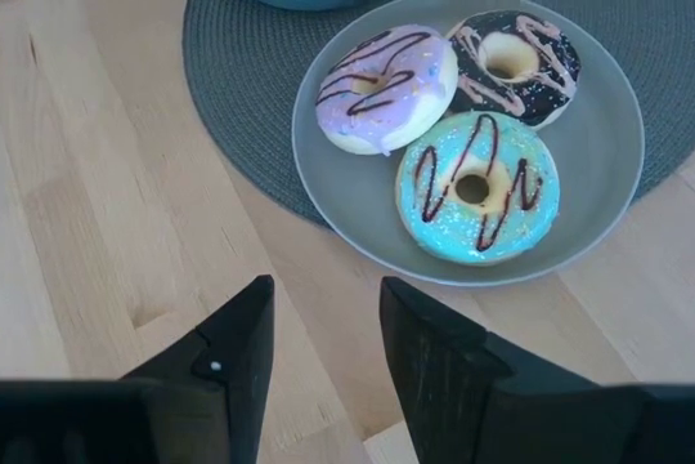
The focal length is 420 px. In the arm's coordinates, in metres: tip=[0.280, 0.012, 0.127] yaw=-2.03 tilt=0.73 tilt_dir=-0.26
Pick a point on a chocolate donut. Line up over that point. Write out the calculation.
Chocolate donut: at (515, 52)
Spot straight below the gripper: (354, 350)
Offset right in the picture ~ 0.104 m
Offset up in the picture ~ 0.167 m
Picture right, in the arm's axes = (cos(yaw), sin(yaw)) = (cos(-2.03), sin(-2.03)) = (-0.443, -0.896)
Picture up, in the arm's axes = (-sin(yaw), cos(yaw)) = (0.896, -0.443)
Move = offset right * picture right + offset up * picture up = 0.104 * (-0.443, -0.896) + 0.167 * (0.896, -0.443) = (0.104, -0.167) m
Target = tip + move = (0.280, 0.012) + (0.104, -0.167) = (0.384, -0.155) m
Length of the move = sqrt(0.104**2 + (-0.167)**2) = 0.197 m
Lined up before the move (within 0.02 m)? 0.197 >= 0.02, so no
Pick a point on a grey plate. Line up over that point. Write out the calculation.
Grey plate: at (595, 137)
Spot straight below the gripper: (354, 350)
Offset right in the picture ~ 0.146 m
Offset up in the picture ~ 0.118 m
Picture right, in the arm's axes = (cos(yaw), sin(yaw)) = (cos(-2.03), sin(-2.03)) = (-0.443, -0.896)
Picture up, in the arm's axes = (-sin(yaw), cos(yaw)) = (0.896, -0.443)
Move = offset right * picture right + offset up * picture up = 0.146 * (-0.443, -0.896) + 0.118 * (0.896, -0.443) = (0.041, -0.183) m
Target = tip + move = (0.280, 0.012) + (0.041, -0.183) = (0.321, -0.171) m
Length of the move = sqrt(0.041**2 + (-0.183)**2) = 0.188 m
Lined up before the move (within 0.02 m)? 0.188 >= 0.02, so no
